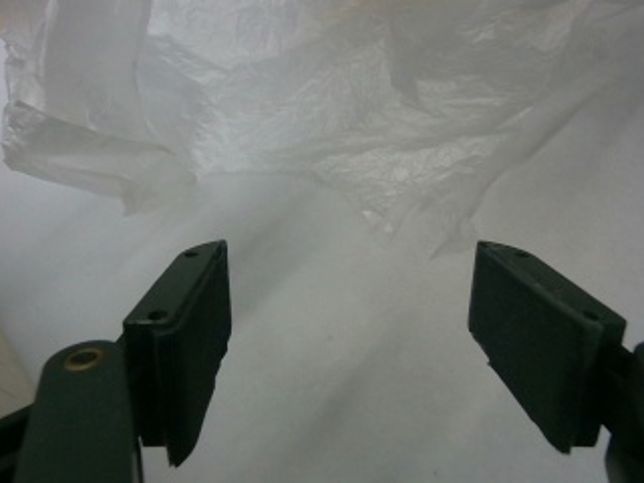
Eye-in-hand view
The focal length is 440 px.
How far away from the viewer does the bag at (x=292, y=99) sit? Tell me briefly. 0.247 meters from the camera.
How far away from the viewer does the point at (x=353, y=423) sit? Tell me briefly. 0.150 meters from the camera.
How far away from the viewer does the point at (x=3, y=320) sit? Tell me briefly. 0.184 meters from the camera.
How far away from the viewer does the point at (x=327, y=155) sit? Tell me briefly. 0.223 meters from the camera.
